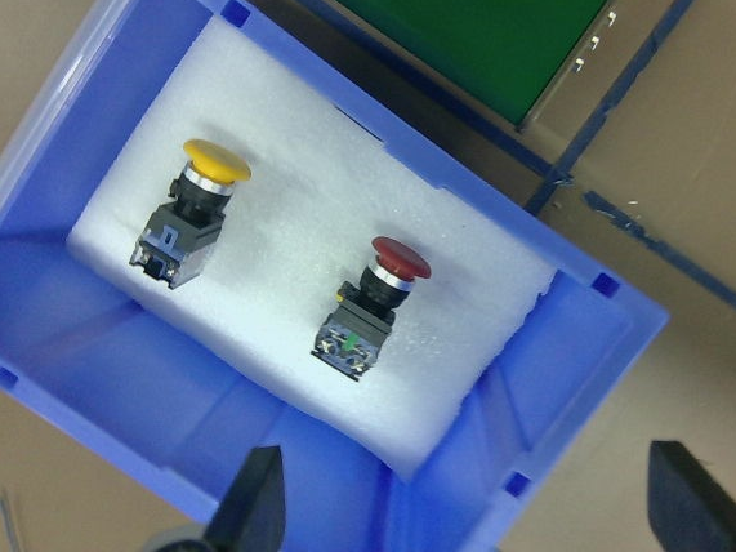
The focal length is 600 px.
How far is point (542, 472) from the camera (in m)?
0.256
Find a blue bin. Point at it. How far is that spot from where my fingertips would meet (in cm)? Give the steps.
Where the fingertips would meet: at (460, 458), depth ≈ 16.0 cm
Blue bin: at (92, 361), depth ≈ 30.8 cm
Ahead = object depth - fingertip depth = 30.8 - 16.0 = 14.8 cm
Right of the fingertips ≈ -18.0 cm
Down from the fingertips ≈ 0.4 cm
Distance = √(ahead² + right² + down²) = √(14.8² + (-18.0)² + 0.4²) = 23.3 cm
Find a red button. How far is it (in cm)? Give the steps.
Position in the image: (398, 258)
Edge pixels: (372, 243), (429, 277)
Apparent size = √((429 - 372)² + (277 - 243)²) = 66 px
Actual size ≈ 3.8 cm
Distance = focal length · actual size / apparent size = 600 · 3.8 / 66 = 34.5 cm
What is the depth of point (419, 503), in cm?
35.3
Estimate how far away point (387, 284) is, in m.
0.337
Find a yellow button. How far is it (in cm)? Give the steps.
Position in the image: (218, 164)
Edge pixels: (183, 146), (247, 179)
Apparent size = √((247 - 183)² + (179 - 146)²) = 72 px
Actual size ≈ 3.7 cm
Distance = focal length · actual size / apparent size = 600 · 3.7 / 72 = 30.8 cm
